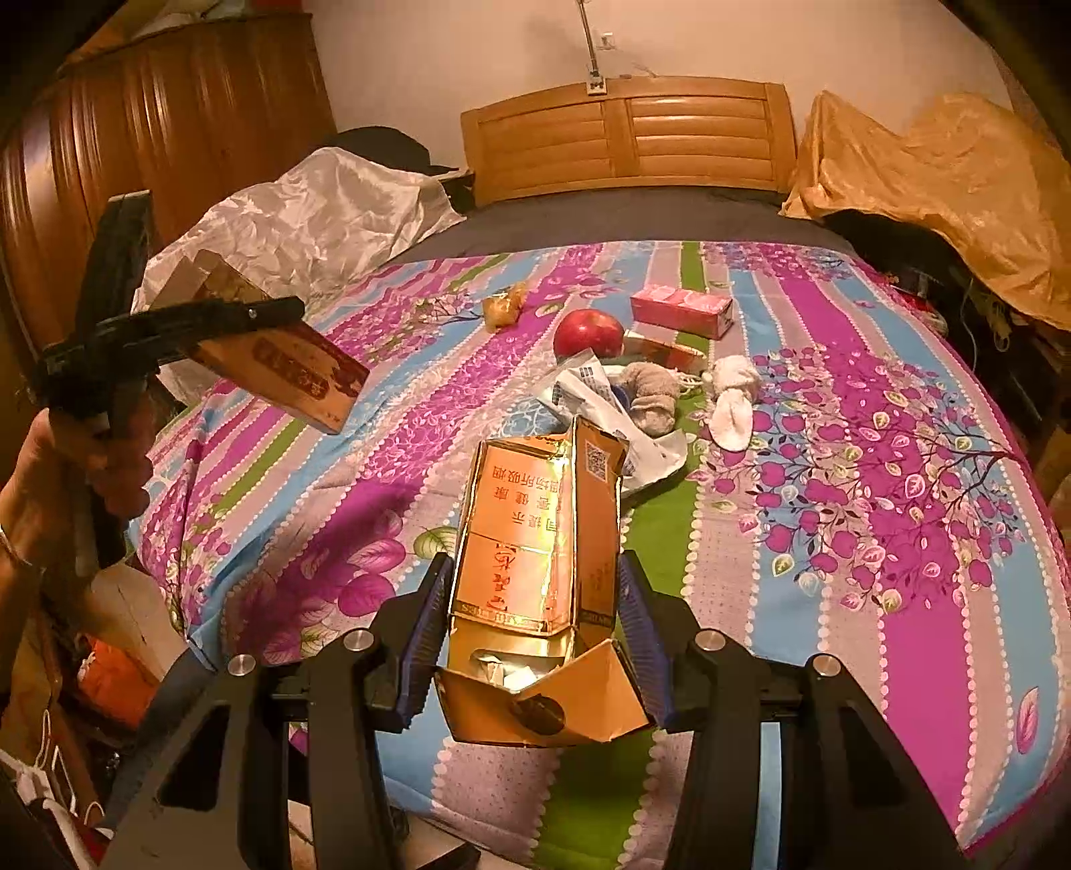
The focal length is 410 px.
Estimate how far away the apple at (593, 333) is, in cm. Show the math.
True size ≈ 7.5 cm
Edges: (554, 336), (624, 332)
Size in pixels = √((624 − 554)² + (336 − 332)²) = 70 px
Depth = focal length × true size / size in pixels = 410 × 7.5 / 70 = 43.9 cm
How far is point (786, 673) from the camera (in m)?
0.064
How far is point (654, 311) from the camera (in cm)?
50.0
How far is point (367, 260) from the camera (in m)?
1.364
